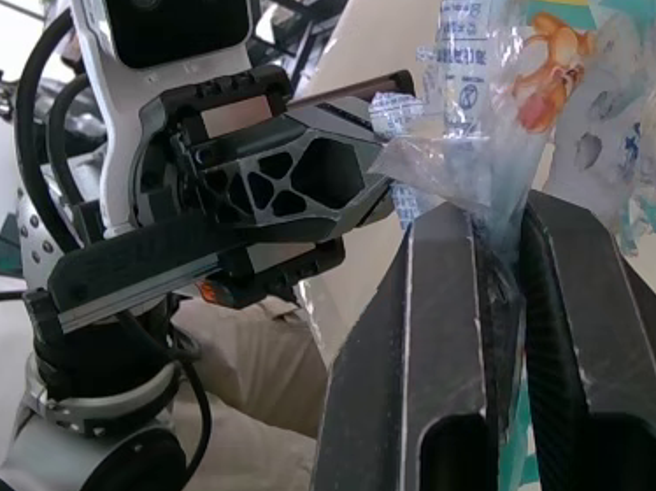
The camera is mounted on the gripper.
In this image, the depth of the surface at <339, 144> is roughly 16 cm.
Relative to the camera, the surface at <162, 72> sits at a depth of 20 cm.
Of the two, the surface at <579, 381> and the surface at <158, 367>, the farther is the surface at <158, 367>.
